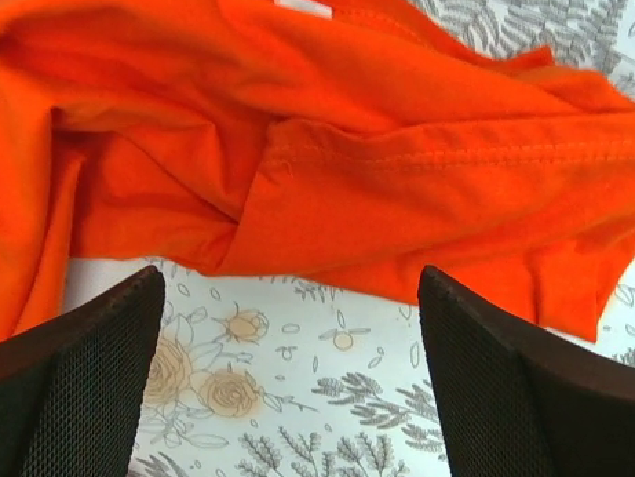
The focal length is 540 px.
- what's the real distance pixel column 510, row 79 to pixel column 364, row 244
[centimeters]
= 8
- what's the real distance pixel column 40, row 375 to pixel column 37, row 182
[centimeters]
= 14
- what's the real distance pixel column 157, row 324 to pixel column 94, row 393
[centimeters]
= 5
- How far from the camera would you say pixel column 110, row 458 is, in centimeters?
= 11
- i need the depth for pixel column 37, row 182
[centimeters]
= 20
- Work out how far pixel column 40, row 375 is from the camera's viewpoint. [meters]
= 0.08
